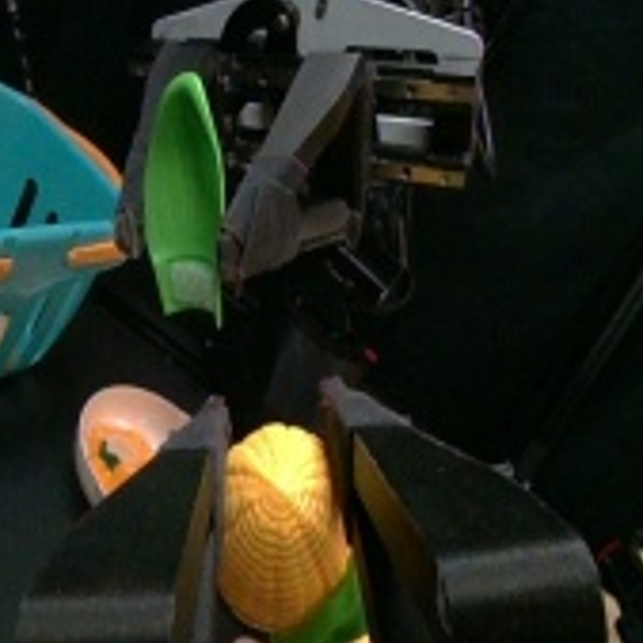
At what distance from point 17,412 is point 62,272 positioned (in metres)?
0.100

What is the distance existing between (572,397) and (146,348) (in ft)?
1.579

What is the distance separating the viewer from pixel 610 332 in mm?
681

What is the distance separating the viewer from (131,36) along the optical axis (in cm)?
74.3

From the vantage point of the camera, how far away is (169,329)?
65.5 centimetres

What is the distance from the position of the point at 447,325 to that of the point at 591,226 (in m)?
0.175

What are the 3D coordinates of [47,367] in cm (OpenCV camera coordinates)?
(-24.3, 3.0, 50.8)

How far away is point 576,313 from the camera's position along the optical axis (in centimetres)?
70.4

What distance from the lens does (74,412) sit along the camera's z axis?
0.489 m

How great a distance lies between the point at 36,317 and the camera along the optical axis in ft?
1.445

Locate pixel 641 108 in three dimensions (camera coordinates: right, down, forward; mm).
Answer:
(330, -166, 648)

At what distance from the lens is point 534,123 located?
0.667 metres

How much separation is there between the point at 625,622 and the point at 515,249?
32.5 cm

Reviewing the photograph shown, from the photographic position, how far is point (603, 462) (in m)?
0.739

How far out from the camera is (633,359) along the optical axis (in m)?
0.708

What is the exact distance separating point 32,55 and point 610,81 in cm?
69.5

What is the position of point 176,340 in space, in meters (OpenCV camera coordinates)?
(-0.160, 0.016, 0.649)

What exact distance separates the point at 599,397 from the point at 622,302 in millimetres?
96
